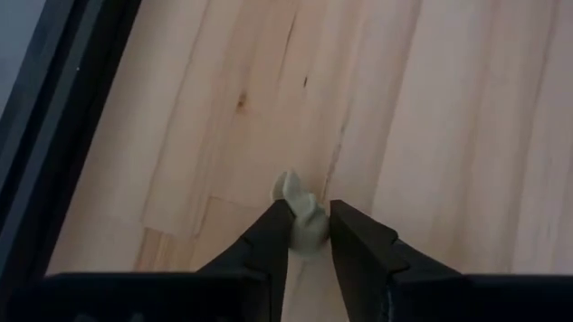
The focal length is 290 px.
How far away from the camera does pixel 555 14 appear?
0.116 meters

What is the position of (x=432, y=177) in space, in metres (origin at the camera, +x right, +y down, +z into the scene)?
(0.057, 0.006, 0.113)

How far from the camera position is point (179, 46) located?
0.131 m

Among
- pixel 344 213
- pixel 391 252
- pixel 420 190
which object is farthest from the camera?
pixel 420 190

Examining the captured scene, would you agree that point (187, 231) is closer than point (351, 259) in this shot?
No

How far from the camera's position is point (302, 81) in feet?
0.403

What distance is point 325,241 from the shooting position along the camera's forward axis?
0.107 metres

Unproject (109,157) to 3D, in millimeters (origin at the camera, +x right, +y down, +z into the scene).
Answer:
(-77, -1, 127)

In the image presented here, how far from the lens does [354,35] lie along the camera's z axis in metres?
0.123

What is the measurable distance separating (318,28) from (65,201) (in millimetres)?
131

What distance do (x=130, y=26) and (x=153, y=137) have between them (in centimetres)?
5.4

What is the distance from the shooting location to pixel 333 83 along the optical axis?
0.122 m

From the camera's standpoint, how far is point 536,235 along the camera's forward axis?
0.349 ft

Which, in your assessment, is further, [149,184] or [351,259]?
[149,184]

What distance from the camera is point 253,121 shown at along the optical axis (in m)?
0.123

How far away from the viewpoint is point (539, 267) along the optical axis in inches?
4.13

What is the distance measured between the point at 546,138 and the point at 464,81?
0.121ft

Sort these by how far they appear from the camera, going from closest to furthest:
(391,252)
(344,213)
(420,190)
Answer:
(391,252) → (344,213) → (420,190)

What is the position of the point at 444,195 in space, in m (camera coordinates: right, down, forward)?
(0.061, 0.013, 0.111)

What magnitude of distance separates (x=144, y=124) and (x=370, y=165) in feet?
0.319

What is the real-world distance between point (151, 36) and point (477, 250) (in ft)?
0.532

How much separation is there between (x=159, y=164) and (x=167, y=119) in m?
0.019

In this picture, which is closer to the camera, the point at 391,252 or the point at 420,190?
the point at 391,252
